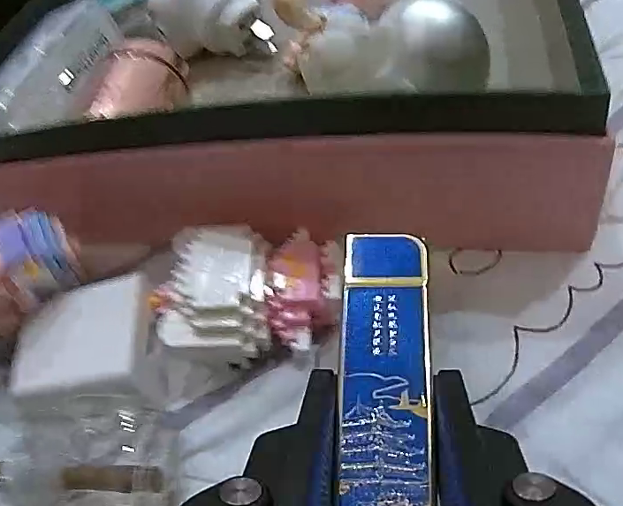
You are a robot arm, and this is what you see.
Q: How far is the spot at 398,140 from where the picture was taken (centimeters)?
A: about 14 centimeters
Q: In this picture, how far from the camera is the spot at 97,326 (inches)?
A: about 6 inches
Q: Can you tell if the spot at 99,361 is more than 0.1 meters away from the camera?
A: yes
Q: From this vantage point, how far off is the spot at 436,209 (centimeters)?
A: about 15 centimeters
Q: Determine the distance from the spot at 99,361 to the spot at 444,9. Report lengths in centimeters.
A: about 16 centimeters
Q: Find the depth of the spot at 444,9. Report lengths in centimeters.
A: about 17 centimeters
